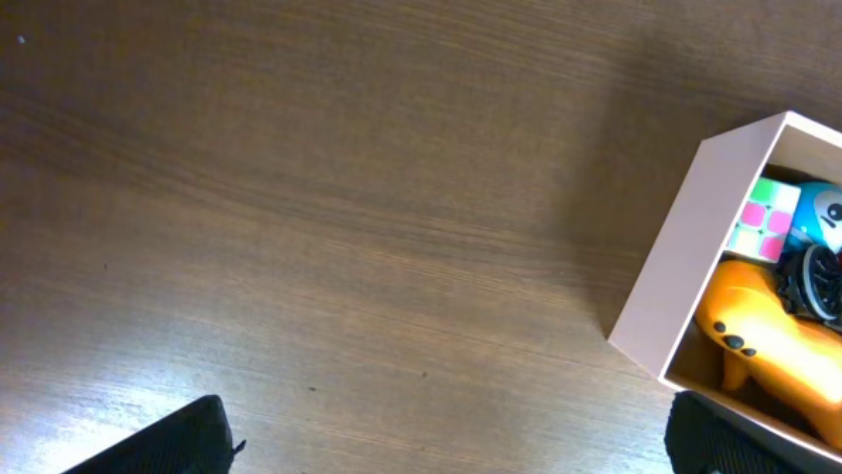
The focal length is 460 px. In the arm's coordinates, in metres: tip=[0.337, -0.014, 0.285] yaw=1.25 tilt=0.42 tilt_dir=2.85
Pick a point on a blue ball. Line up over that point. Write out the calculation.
Blue ball: pixel (828, 210)
Spot straight below the gripper: (460, 283)
Gap right in the image ≈ 0.265 m
Gap up in the image ≈ 0.061 m
Image right, in the arm's axes = (cos(yaw), sin(yaw)) = (cos(1.25), sin(1.25)) = (0.315, 0.949)
Image up, in the arm's axes = (-sin(yaw), cos(yaw)) = (-0.949, 0.315)
Move = gap right * image right + gap up * image up = 0.265 * (0.315, 0.949) + 0.061 * (-0.949, 0.315) = (0.026, 0.271) m
Target = tip + move = (0.337, -0.014) + (0.026, 0.271) = (0.363, 0.257) m
Distance to move = sqrt(0.026^2 + 0.271^2) = 0.272 m
Lined up before moving (within 0.02 m)? 0.272 >= 0.02, so no
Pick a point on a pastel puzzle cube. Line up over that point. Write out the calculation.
Pastel puzzle cube: pixel (766, 218)
Spot straight below the gripper: (460, 283)
Gap right in the image ≈ 0.221 m
Gap up in the image ≈ 0.054 m
Image right, in the arm's axes = (cos(yaw), sin(yaw)) = (cos(1.25), sin(1.25)) = (0.315, 0.949)
Image up, in the arm's axes = (-sin(yaw), cos(yaw)) = (-0.949, 0.315)
Move = gap right * image right + gap up * image up = 0.221 * (0.315, 0.949) + 0.054 * (-0.949, 0.315) = (0.018, 0.227) m
Target = tip + move = (0.337, -0.014) + (0.018, 0.227) = (0.355, 0.213) m
Distance to move = sqrt(0.018^2 + 0.227^2) = 0.228 m
Lined up before moving (within 0.02 m)? 0.228 >= 0.02, so no
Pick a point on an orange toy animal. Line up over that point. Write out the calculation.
Orange toy animal: pixel (803, 361)
Spot straight below the gripper: (460, 283)
Gap right in the image ≈ 0.244 m
Gap up in the image ≈ -0.047 m
Image right, in the arm's axes = (cos(yaw), sin(yaw)) = (cos(1.25), sin(1.25)) = (0.315, 0.949)
Image up, in the arm's axes = (-sin(yaw), cos(yaw)) = (-0.949, 0.315)
Move = gap right * image right + gap up * image up = 0.244 * (0.315, 0.949) + (-0.047) * (-0.949, 0.315) = (0.121, 0.217) m
Target = tip + move = (0.337, -0.014) + (0.121, 0.217) = (0.458, 0.203) m
Distance to move = sqrt(0.121^2 + 0.217^2) = 0.248 m
Lined up before moving (within 0.02 m)? 0.248 >= 0.02, so no
